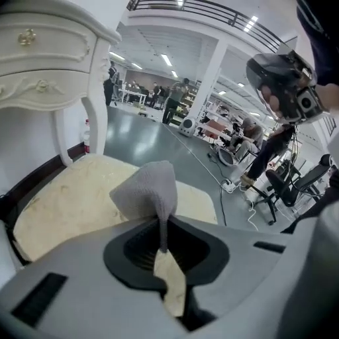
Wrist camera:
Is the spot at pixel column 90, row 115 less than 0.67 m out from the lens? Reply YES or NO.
YES
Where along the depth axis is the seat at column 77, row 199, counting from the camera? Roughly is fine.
0.1 m
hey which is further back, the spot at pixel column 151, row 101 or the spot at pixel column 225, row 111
The spot at pixel column 151, row 101
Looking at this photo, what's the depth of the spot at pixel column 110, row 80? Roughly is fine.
2.1 m
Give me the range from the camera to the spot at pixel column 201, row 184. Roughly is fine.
1.0 m
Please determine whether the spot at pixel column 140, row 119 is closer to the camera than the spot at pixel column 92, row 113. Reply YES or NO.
NO
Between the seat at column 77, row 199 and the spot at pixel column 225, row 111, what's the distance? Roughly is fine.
2.6 m
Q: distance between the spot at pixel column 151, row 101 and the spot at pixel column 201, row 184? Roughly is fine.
5.1 m
